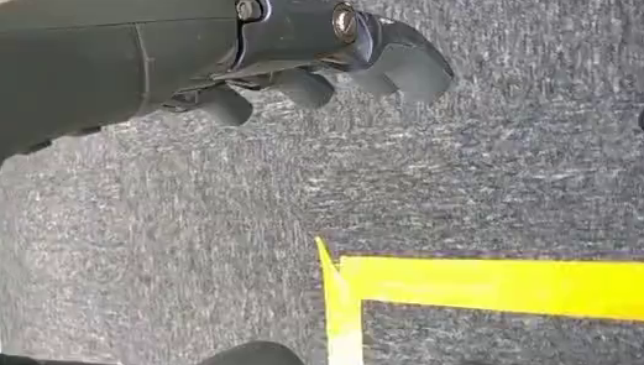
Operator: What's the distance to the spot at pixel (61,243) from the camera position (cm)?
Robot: 111.0
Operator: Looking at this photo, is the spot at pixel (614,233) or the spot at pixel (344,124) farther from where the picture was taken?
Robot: spot at pixel (344,124)
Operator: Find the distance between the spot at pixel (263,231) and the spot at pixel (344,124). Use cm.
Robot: 20.2
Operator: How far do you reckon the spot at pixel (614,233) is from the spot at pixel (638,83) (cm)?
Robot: 13.6
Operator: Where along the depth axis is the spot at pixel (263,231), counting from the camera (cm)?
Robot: 75.5
